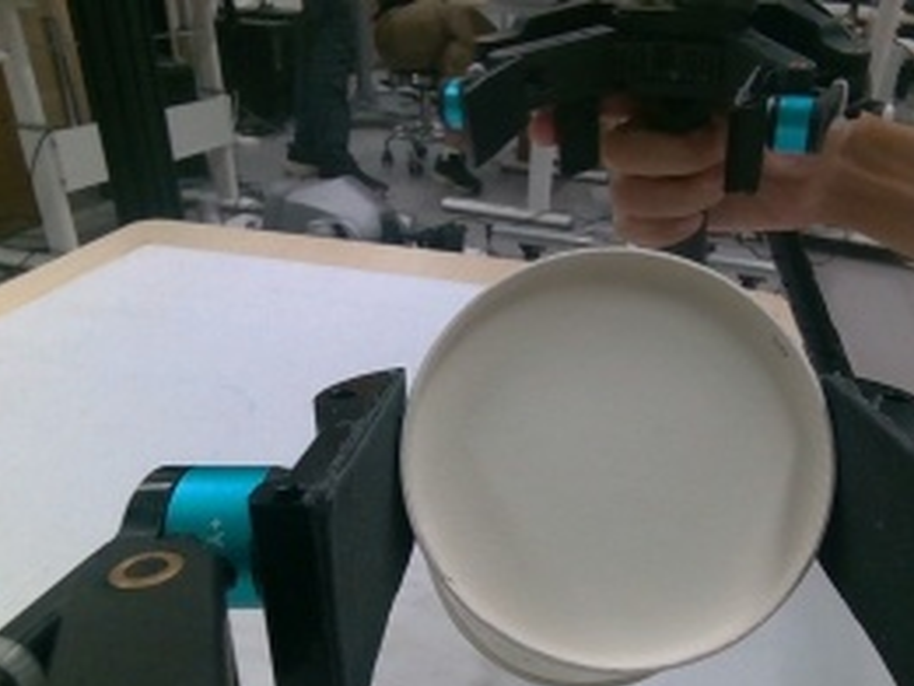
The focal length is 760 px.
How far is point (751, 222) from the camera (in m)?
0.334
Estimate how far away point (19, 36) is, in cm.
181.6
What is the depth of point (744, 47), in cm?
24.7
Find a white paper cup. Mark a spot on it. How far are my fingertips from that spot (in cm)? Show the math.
Where the fingertips would meet: pixel (607, 470), depth ≈ 11.4 cm
White paper cup: pixel (618, 428), depth ≈ 9.2 cm
Forward = object depth - fingertip depth = 9.2 - 11.4 = -2.2 cm
Right of the fingertips ≈ -0.1 cm
Down from the fingertips ≈ -0.6 cm
Total distance = sqrt(forward^2 + right^2 + down^2) = sqrt((-2.2)^2 + (-0.1)^2 + (-0.6)^2) = 2.3 cm
